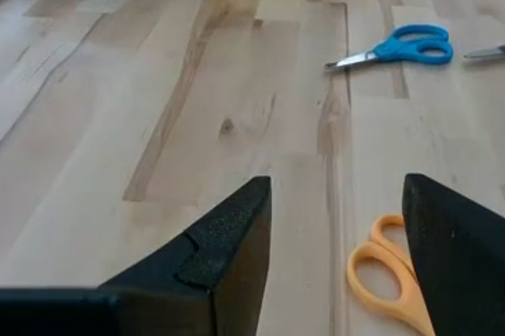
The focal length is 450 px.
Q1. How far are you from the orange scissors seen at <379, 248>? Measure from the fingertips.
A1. 132 millimeters

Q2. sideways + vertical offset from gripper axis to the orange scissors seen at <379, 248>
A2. 31 millimeters right / 86 millimeters down

